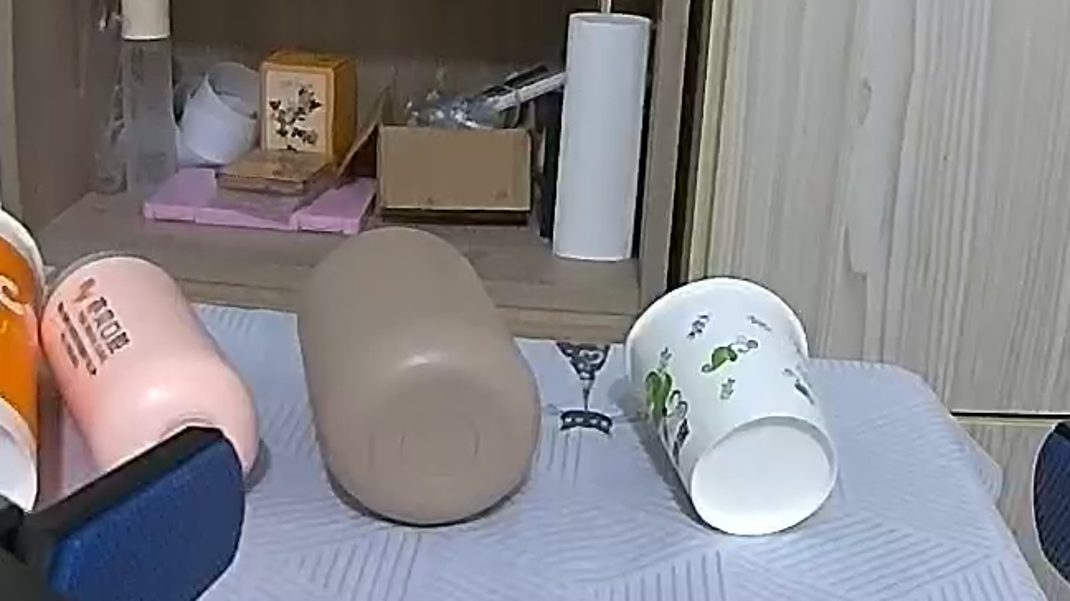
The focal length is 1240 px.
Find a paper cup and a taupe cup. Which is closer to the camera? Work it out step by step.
Paper cup: pixel (717, 354), depth ≈ 43.2 cm
Taupe cup: pixel (423, 398), depth ≈ 38.6 cm
Depths: 38.6 < 43.2
Answer: taupe cup
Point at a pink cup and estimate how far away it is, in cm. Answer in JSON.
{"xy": [131, 354], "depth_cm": 38.3}
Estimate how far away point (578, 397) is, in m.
0.513
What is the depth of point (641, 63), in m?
0.869
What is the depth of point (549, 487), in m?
0.437
